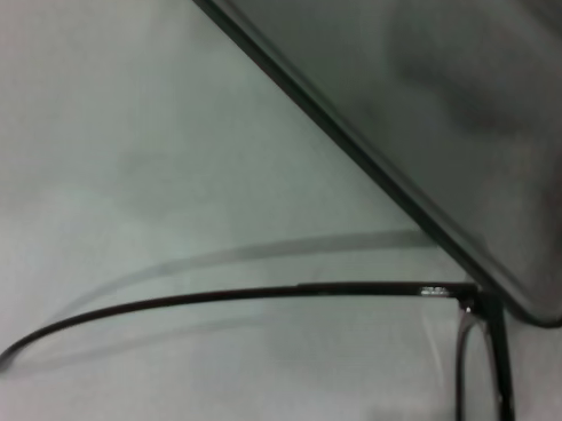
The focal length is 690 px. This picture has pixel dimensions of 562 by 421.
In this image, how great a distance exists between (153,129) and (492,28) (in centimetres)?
9.4

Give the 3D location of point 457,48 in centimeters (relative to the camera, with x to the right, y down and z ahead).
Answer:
(4.7, -4.3, 18.5)

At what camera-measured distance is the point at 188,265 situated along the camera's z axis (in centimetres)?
18.3

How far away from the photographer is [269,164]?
18.5 cm

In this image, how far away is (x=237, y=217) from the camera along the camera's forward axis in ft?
0.60

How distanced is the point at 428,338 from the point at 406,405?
18 mm

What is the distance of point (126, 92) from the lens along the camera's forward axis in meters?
0.19

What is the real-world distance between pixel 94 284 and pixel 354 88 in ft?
0.28

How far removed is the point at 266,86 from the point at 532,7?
0.07 m

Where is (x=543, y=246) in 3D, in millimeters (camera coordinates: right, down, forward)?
(67, 9, 180)

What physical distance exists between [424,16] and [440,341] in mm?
86

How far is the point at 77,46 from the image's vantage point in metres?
0.19

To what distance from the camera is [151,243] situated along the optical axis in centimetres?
18.4

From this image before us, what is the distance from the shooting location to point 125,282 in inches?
7.23

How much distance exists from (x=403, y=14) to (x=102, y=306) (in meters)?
0.11

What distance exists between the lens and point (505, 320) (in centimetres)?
17.9

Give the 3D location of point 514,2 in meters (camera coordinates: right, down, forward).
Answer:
(0.062, -0.055, 0.185)

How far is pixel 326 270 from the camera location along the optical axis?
0.18 metres
